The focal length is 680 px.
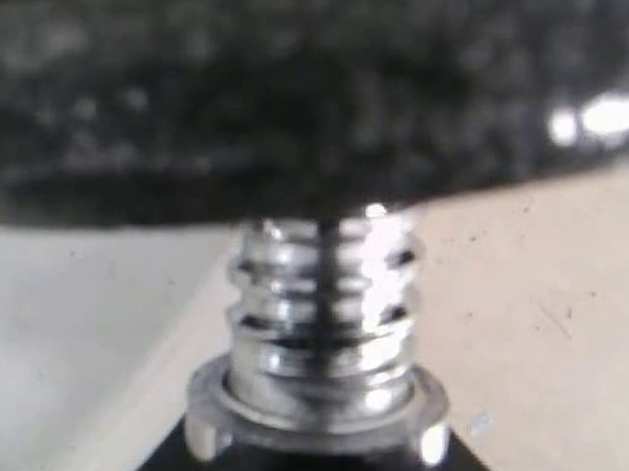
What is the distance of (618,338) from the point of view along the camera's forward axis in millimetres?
139

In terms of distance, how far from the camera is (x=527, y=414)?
0.140 m

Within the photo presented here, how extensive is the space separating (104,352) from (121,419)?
1.4cm

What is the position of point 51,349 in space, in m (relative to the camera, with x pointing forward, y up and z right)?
(0.133, -0.022, -0.051)

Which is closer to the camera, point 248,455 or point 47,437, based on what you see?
point 248,455

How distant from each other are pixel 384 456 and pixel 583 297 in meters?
0.076

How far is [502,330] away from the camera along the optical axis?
0.137 m

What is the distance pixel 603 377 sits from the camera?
14.0cm

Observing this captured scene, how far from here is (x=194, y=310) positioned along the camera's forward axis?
0.133 m

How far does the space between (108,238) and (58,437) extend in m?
0.042

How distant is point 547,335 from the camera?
13.7 centimetres

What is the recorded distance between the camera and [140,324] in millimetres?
133

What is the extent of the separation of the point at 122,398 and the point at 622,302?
101 mm

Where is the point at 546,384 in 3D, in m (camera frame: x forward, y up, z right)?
(0.139, -0.030, 0.047)

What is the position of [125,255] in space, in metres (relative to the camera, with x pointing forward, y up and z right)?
(0.131, -0.004, -0.036)

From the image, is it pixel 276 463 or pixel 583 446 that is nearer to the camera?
pixel 276 463

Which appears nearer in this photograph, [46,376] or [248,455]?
[248,455]

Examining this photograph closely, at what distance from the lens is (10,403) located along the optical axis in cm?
13.5

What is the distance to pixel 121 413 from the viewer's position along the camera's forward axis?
13.6 centimetres

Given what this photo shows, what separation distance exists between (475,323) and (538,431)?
27 millimetres

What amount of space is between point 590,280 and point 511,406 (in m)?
0.030
